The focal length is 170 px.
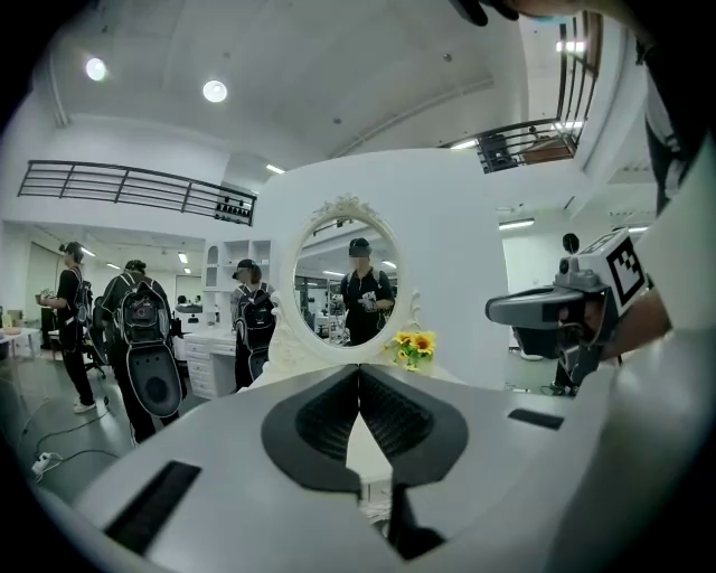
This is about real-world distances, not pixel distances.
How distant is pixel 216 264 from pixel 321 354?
203.5 cm

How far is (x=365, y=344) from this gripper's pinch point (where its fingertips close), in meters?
0.575

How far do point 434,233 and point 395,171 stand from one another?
64.3 cm

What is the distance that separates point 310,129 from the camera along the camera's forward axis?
3.712m

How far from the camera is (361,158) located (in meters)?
1.431

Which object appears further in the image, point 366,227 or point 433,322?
point 433,322

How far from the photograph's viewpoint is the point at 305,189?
1.971 meters

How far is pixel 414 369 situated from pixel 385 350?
0.134 m

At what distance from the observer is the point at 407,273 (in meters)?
0.691

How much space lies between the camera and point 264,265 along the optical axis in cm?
188.0

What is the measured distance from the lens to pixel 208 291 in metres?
1.725

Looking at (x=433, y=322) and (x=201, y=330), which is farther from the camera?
(x=201, y=330)

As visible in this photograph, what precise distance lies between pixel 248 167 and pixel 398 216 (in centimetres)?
478.2

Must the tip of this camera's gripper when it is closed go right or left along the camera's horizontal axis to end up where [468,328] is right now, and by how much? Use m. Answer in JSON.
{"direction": "right", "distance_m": 0.596}

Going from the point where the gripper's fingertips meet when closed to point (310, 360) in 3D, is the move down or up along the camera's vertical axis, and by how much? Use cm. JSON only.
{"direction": "down", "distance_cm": 24.7}

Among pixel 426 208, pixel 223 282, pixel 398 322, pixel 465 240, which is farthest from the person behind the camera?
pixel 223 282

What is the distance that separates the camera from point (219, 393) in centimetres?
137.9

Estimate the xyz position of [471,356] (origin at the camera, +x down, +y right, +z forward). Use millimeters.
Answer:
(397, 623, 778)

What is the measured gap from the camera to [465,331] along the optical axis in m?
0.814

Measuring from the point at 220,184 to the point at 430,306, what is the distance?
474.4cm

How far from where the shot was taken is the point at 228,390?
1.481 meters

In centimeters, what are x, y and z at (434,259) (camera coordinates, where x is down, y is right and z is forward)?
(-14.8, 46.7, 96.1)

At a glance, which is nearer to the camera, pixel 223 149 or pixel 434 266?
pixel 434 266

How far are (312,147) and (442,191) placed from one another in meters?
5.229

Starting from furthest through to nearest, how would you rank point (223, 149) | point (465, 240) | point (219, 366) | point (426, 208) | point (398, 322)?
point (223, 149)
point (219, 366)
point (426, 208)
point (465, 240)
point (398, 322)

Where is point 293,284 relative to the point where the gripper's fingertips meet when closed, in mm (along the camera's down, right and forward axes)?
(-49, -259, 539)

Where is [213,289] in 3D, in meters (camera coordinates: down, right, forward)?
(0.070, -1.782, 1.731)
